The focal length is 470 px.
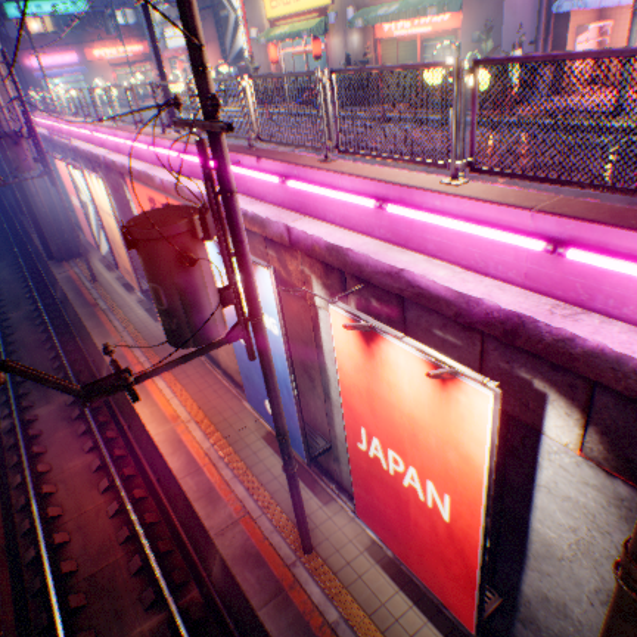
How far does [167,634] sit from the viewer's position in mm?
9441

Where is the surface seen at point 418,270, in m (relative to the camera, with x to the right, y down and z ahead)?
(1.15, -0.55, 5.42)

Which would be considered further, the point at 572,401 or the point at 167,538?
the point at 167,538

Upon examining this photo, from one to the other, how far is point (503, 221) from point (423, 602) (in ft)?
22.8

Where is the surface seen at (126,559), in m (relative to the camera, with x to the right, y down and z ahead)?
(-4.57, 5.73, 11.18)

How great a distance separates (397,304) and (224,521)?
6.93 m

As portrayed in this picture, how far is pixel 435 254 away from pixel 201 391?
10.5 meters

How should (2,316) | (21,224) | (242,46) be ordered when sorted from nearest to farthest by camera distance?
1. (2,316)
2. (242,46)
3. (21,224)

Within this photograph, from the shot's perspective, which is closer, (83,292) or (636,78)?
(636,78)

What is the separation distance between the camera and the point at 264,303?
26.8ft

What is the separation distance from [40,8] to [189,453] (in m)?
54.2

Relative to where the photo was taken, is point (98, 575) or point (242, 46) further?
point (242, 46)

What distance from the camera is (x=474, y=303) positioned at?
4809 millimetres

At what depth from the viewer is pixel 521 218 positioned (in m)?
4.60

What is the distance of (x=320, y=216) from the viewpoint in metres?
7.51

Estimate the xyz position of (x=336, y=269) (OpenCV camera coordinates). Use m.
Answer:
(0.28, -0.74, 7.03)

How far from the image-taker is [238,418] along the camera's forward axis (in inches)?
519

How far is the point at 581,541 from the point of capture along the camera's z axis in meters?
5.15

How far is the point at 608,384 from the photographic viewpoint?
3.93m

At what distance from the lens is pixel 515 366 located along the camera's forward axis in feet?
16.1

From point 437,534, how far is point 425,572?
1.19 metres

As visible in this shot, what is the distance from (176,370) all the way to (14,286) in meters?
18.1

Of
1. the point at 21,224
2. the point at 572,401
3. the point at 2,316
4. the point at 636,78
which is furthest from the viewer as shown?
the point at 21,224
